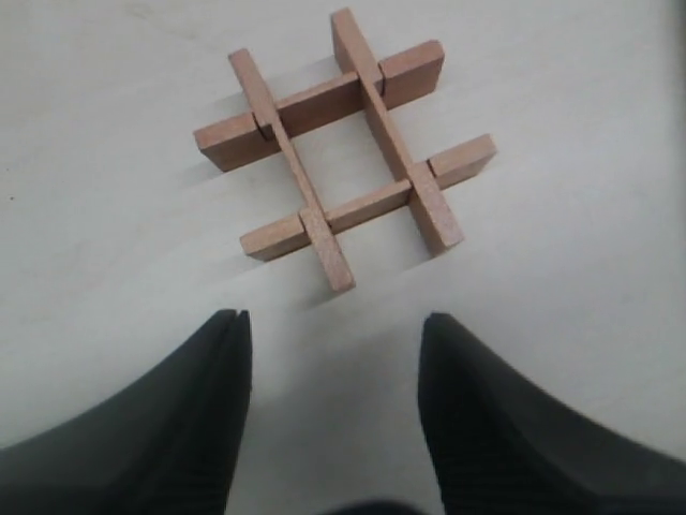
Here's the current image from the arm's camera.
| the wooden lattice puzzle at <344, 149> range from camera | 17.4 cm |
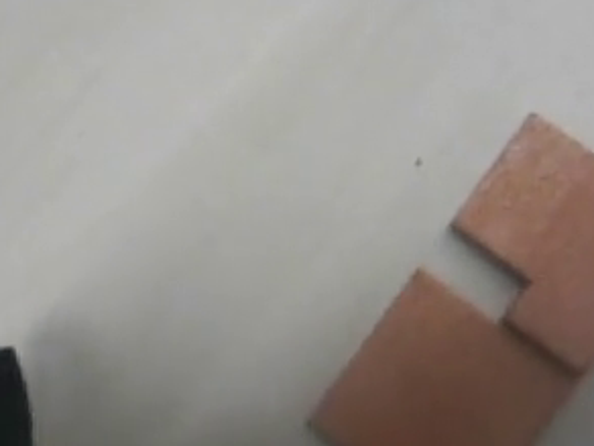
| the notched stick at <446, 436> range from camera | 13.0 cm |
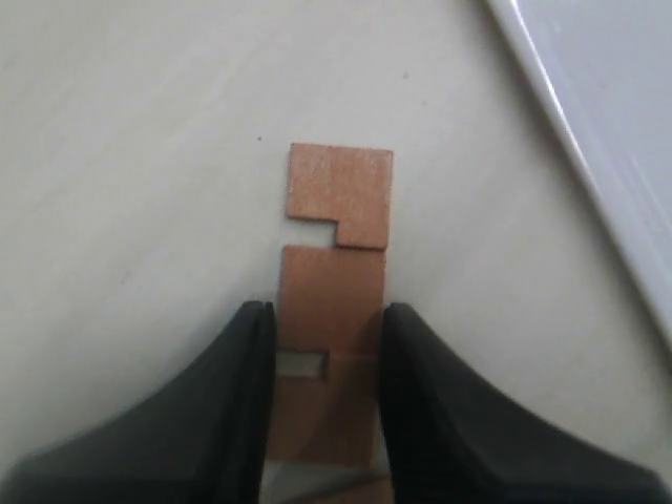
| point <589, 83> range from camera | 13.0 cm |
